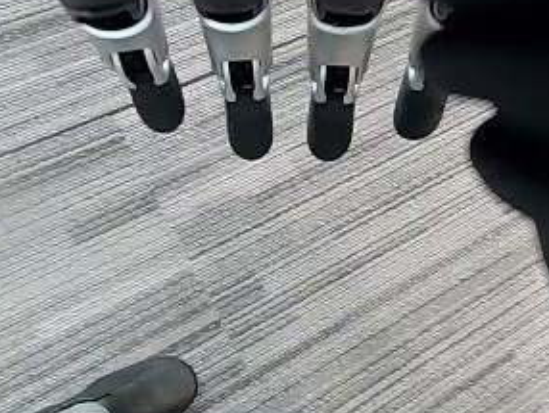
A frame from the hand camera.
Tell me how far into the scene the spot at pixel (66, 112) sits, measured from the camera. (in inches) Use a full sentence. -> In camera coordinates, the spot at pixel (66, 112) has a depth of 22.9 inches.
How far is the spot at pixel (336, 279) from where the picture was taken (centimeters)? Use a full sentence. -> The camera is separated from the spot at pixel (336, 279) by 60.0 centimeters.
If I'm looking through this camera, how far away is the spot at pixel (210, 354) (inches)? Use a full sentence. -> The spot at pixel (210, 354) lies at roughly 22.3 inches from the camera.
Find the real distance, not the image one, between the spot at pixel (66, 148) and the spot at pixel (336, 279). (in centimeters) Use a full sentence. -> Between the spot at pixel (66, 148) and the spot at pixel (336, 279), the distance is 28.9 centimeters.
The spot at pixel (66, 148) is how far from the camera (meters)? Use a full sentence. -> The distance from the camera to the spot at pixel (66, 148) is 0.575 meters.
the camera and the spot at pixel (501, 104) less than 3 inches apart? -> Yes
